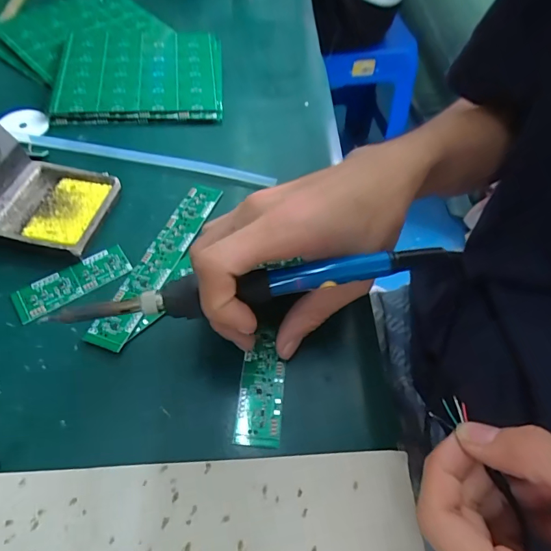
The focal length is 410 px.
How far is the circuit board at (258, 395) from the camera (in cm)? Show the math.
Edge pixels: (265, 327), (256, 447)
Real size ≈ 7.0 cm
Apparent size = √((265 - 256)² + (447 - 327)²) = 120 px
Depth = focal length · real size / apparent size = 410 · 7.0 / 120 = 23.9 cm
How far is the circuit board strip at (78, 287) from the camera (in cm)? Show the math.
Edge pixels: (15, 311), (126, 256)
Real size ≈ 8.0 cm
Apparent size = √((126 - 15)² + (311 - 256)²) = 124 px
Depth = focal length · real size / apparent size = 410 · 8.0 / 124 = 26.5 cm
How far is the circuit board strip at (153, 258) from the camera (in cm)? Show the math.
Edge pixels: (219, 190), (104, 349)
Real size ≈ 13.4 cm
Apparent size = √((219 - 104)² + (349 - 190)²) = 196 px
Depth = focal length · real size / apparent size = 410 · 13.4 / 196 = 28.0 cm
